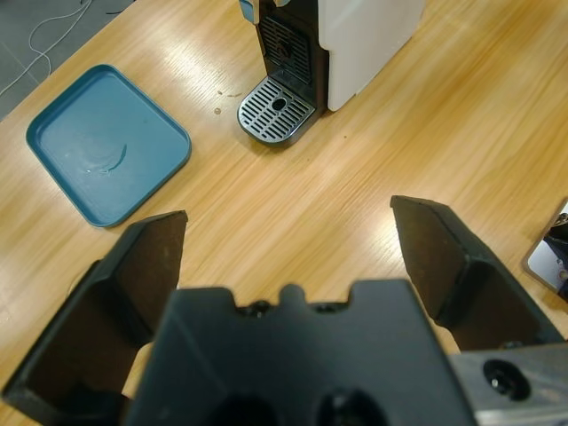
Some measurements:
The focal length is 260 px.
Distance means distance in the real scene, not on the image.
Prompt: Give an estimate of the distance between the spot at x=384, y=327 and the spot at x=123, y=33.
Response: Around 584 mm, point to point.

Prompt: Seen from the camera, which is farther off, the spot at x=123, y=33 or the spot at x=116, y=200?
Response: The spot at x=123, y=33 is further.

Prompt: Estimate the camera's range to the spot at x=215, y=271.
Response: Looks like 313 mm.

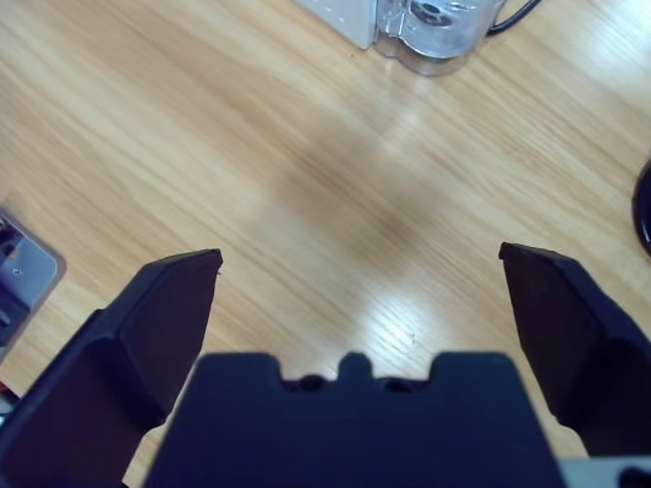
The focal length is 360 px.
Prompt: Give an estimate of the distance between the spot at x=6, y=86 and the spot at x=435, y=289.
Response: Around 378 mm, point to point.

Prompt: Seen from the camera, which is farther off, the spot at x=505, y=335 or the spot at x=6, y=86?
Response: The spot at x=6, y=86 is further.

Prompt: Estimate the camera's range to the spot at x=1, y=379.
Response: Looks like 298 mm.

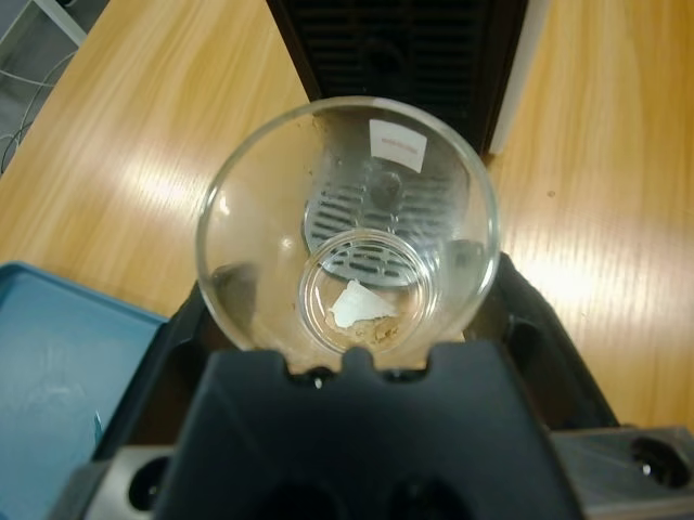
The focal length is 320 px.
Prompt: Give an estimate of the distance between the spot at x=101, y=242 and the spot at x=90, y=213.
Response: Around 31 mm, point to point.

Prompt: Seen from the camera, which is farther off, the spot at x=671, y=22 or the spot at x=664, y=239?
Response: The spot at x=671, y=22 is further.

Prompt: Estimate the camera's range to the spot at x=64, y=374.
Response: Looks like 210 mm.

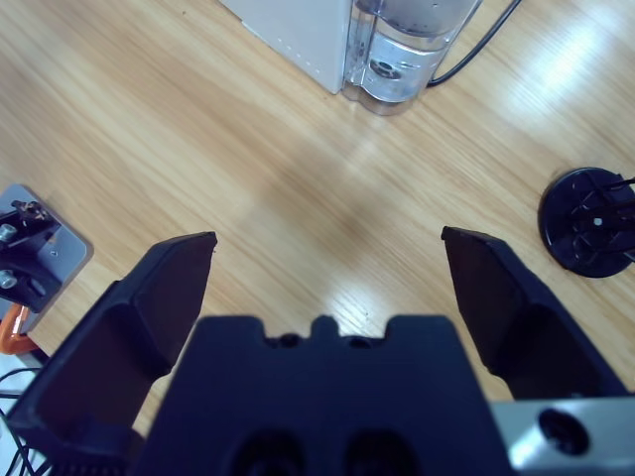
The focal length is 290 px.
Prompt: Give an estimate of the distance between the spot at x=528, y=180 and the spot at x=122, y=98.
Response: Around 423 mm, point to point.

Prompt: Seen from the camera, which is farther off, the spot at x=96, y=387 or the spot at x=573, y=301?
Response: The spot at x=573, y=301 is further.

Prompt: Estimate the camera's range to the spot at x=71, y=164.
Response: Looks like 293 mm.

